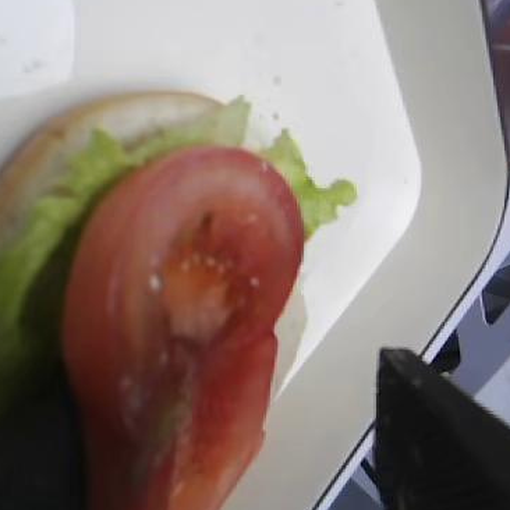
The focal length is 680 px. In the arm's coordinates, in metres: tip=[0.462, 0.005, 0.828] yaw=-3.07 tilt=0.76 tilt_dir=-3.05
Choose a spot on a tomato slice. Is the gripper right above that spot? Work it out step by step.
Tomato slice: at (183, 358)
Going straight down, the gripper lands at: (227, 389)
Offset right in the image ≈ -0.011 m
Offset up in the image ≈ 0.012 m
Image right, in the arm's axes = (cos(yaw), sin(yaw)) = (cos(-3.07), sin(-3.07)) = (-0.997, -0.072)
Image up, in the arm's axes = (-sin(yaw), cos(yaw)) = (0.072, -0.997)
Move = offset right × image right + offset up × image up = -0.011 × (-0.997, -0.072) + 0.012 × (0.072, -0.997) = (0.012, -0.011) m
Target = tip + move = (0.462, 0.005) + (0.012, -0.011) = (0.474, -0.006) m
Length of the move = √(0.012² + (-0.011)²) = 0.016 m
Lined up (within 0.02 m)? 0.016 < 0.02, so yes
